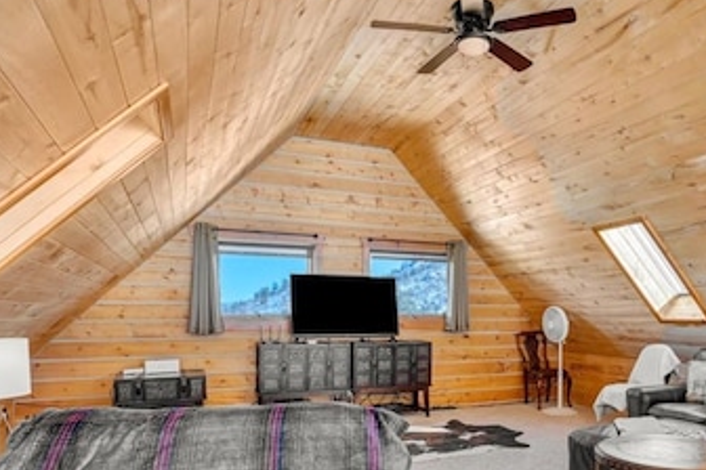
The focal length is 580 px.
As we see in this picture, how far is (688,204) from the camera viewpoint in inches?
156

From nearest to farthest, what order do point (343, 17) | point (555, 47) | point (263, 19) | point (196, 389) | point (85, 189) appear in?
point (263, 19), point (85, 189), point (343, 17), point (555, 47), point (196, 389)

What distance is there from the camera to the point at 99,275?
461cm

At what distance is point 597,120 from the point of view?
4.04 metres

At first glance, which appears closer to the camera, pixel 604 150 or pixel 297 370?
pixel 604 150

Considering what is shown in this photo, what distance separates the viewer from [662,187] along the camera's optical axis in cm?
403

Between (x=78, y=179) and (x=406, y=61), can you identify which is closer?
(x=78, y=179)

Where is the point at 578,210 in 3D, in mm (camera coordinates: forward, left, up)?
(5018, -2033, 221)

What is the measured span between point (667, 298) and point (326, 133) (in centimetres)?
398

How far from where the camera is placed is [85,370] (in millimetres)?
6288

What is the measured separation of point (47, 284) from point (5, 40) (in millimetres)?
2712

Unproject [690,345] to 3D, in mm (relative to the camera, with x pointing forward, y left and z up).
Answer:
(5328, -3425, -1097)

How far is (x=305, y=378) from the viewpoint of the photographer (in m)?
6.33

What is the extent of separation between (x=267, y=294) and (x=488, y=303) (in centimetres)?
279

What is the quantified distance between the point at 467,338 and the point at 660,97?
4.47 meters

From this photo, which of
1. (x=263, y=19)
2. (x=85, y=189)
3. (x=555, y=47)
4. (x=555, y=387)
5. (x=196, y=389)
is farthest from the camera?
(x=555, y=387)

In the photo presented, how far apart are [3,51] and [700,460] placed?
2.65 metres

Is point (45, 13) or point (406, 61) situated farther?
point (406, 61)

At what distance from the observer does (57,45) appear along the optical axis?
1234mm

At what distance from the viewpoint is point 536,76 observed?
4.16 m

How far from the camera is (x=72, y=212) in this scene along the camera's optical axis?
258 cm

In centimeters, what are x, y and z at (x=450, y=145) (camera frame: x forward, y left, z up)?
(590, -101, 87)

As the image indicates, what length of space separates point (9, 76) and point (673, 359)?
5.46m
